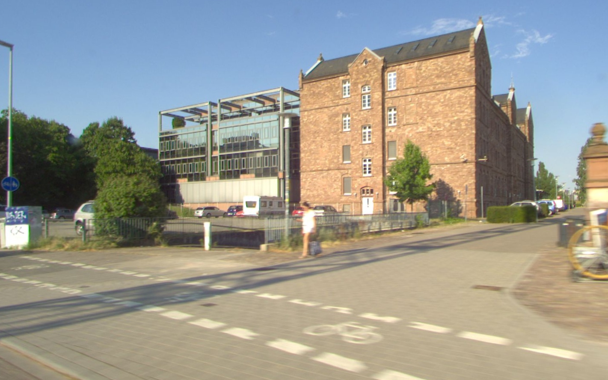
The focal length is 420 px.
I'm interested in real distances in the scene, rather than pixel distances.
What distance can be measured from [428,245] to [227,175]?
163 feet

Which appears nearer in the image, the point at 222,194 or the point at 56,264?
the point at 56,264

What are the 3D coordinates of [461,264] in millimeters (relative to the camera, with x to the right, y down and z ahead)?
(4087, 1862, 10565)

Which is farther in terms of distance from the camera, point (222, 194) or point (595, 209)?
point (222, 194)

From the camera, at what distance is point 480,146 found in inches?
1777

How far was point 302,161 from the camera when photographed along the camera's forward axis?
5532cm

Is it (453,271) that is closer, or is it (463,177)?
(453,271)

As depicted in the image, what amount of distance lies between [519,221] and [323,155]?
2714 centimetres

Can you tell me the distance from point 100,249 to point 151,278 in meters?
7.40

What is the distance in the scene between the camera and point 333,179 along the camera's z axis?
5247 cm

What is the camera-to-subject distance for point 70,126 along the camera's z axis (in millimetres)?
83224

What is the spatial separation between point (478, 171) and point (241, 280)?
131ft

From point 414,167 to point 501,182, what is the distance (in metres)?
27.1

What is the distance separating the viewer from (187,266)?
453 inches

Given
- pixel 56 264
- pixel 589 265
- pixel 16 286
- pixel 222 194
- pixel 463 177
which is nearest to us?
pixel 589 265

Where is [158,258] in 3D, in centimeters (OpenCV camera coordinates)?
(-445, 204, 1323)

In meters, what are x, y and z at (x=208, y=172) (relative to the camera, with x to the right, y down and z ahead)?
(-14.43, -2.51, 65.61)

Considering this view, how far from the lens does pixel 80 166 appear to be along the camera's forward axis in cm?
6339

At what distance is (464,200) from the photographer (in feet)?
141

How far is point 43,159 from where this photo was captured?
197ft

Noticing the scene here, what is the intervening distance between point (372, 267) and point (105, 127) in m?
66.9

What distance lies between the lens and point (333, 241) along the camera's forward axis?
1759 centimetres

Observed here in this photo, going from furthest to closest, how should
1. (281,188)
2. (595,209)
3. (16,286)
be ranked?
(281,188), (595,209), (16,286)
